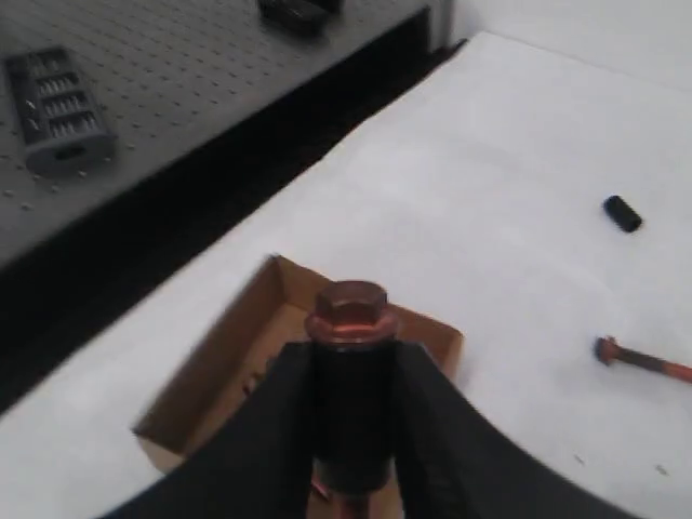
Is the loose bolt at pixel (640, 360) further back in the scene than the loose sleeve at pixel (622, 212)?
no
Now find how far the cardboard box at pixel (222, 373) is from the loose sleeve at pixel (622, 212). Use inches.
The distance is about 14.8 in.
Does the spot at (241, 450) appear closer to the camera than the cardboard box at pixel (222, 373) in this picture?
yes
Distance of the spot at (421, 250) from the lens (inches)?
It's roughly 18.6 in from the lens.
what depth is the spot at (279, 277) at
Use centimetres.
Its depth is about 40.1 cm.
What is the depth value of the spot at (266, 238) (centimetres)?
The camera is 47.9 cm from the spot at (266, 238).
